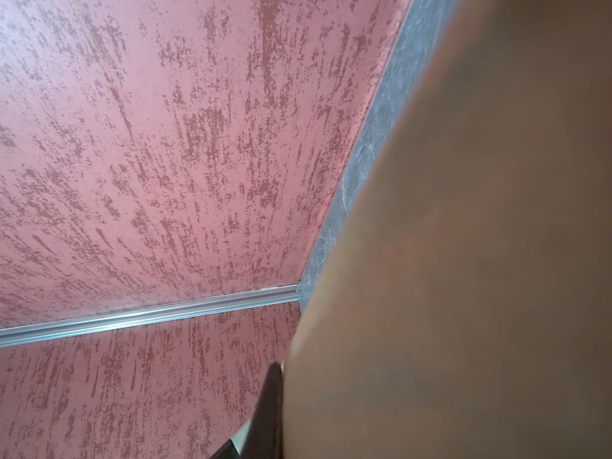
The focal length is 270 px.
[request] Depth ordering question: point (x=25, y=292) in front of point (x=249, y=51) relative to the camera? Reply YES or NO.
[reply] NO
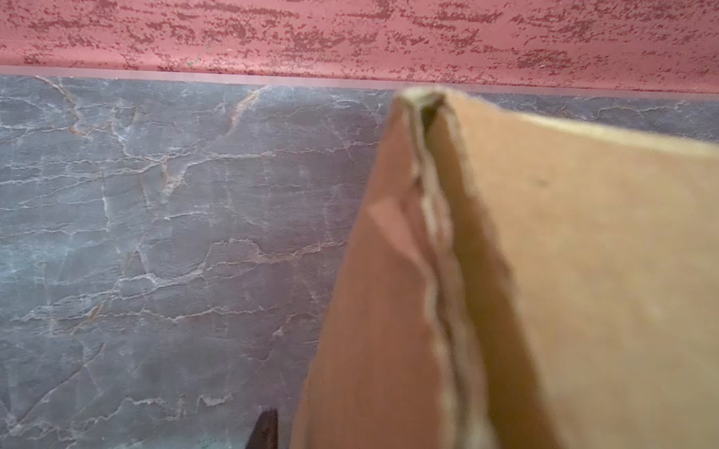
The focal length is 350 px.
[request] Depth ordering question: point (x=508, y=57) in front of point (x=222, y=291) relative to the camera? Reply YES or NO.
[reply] NO
